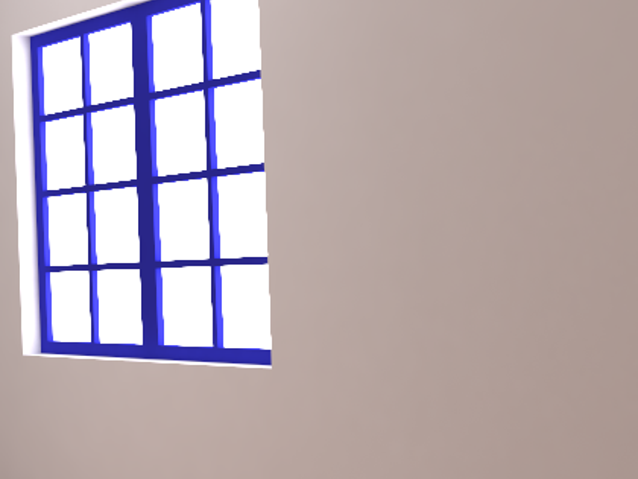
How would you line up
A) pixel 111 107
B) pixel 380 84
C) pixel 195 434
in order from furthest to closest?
pixel 111 107 → pixel 195 434 → pixel 380 84

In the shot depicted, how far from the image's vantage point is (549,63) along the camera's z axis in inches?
149

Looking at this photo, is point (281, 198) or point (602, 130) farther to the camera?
point (281, 198)

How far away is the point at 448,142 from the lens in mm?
4069

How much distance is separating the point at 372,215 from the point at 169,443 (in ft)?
4.62

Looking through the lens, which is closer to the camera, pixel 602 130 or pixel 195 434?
pixel 602 130

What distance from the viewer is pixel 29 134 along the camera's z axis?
6.02m

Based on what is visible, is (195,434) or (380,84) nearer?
(380,84)

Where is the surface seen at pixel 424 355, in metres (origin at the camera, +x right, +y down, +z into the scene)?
(0.32, 0.35, 4.16)

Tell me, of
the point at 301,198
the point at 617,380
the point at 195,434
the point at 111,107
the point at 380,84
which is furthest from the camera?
the point at 111,107

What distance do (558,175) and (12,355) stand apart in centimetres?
312

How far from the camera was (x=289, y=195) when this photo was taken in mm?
4605

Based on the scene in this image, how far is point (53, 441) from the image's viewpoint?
5772mm

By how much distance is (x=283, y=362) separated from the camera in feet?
15.2

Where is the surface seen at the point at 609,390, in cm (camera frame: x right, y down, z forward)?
(78, 40, 366)

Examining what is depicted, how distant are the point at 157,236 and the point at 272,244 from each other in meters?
0.84

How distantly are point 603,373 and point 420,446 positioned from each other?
28.8 inches

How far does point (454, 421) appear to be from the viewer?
13.3 feet

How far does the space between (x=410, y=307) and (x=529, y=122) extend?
0.72 meters

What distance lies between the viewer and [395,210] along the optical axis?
4.24 m

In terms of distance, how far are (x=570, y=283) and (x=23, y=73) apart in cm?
316

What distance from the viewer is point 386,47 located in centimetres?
425

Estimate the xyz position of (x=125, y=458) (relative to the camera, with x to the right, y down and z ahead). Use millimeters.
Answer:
(-778, 878, 5369)
